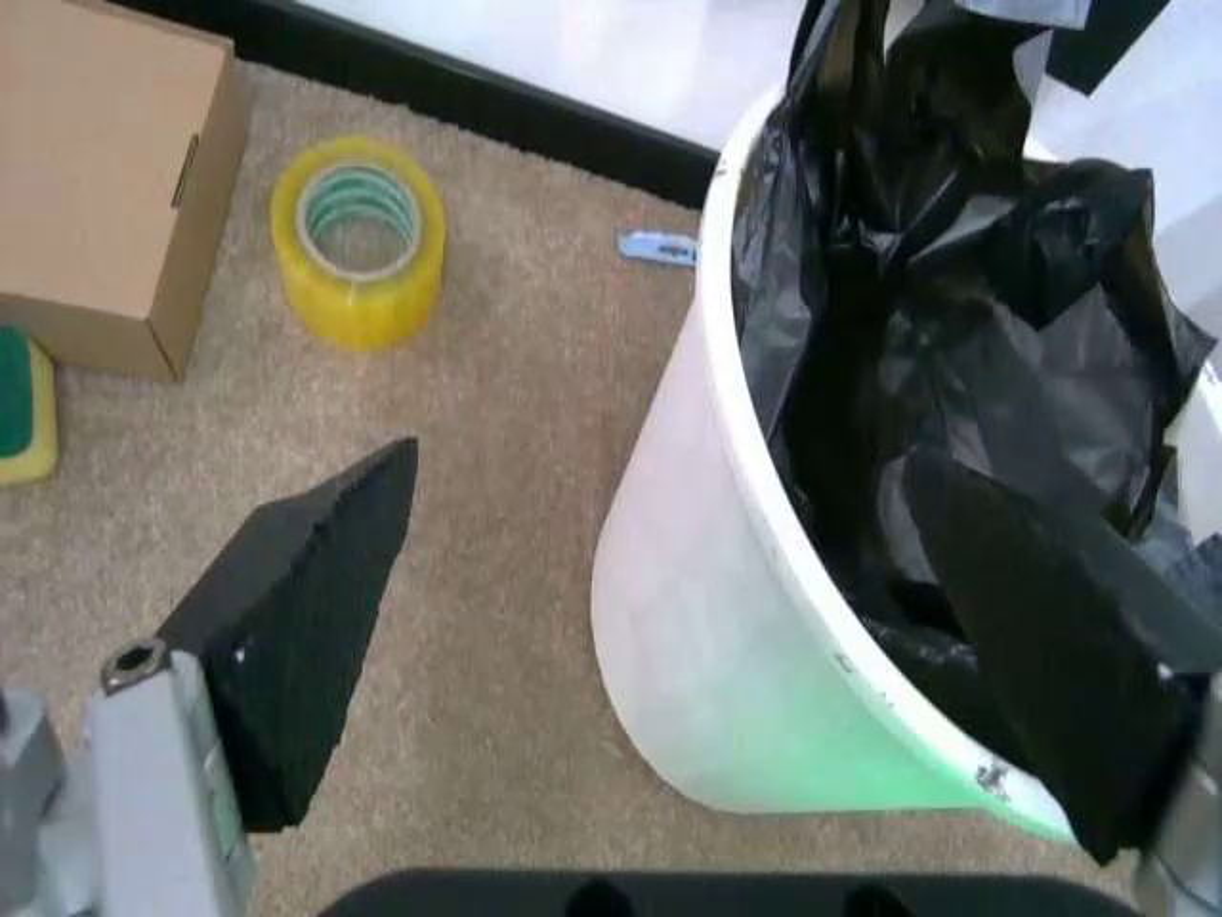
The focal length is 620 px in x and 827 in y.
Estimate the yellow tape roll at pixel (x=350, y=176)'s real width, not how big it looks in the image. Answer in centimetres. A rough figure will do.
12 cm
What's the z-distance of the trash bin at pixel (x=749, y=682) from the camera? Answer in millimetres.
258 mm
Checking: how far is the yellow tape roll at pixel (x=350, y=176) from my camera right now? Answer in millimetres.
475 mm
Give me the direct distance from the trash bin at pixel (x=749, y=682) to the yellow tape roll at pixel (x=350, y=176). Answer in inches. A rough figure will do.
16 in
